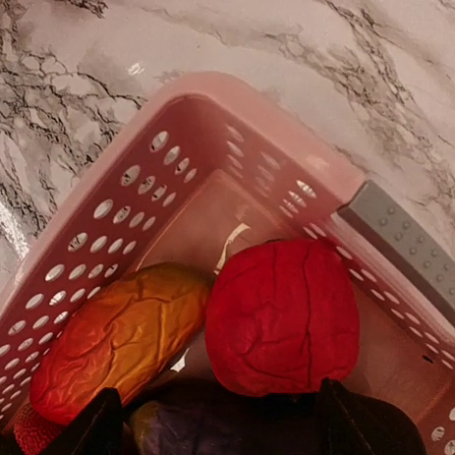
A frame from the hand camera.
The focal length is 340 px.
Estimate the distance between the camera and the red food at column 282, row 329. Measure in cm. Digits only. 11.1
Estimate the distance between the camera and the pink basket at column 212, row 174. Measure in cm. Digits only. 17.5
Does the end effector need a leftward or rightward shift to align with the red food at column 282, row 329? right
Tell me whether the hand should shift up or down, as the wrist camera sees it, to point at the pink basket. up
